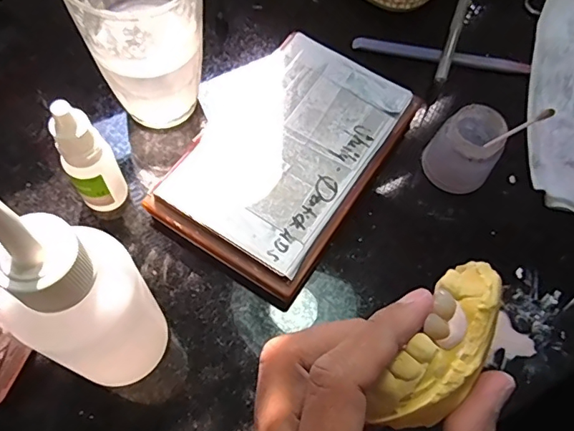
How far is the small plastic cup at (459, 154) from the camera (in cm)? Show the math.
Edge pixels: (492, 108), (438, 189)
Physical size ≈ 5.6 cm
Size in the image = √((492 - 438)² + (189 - 108)²) = 97 px
Focal length ≈ 490 px
Distance from the camera = focal length × physical size / size in the image = 490 × 5.6 / 97 = 28.3 cm
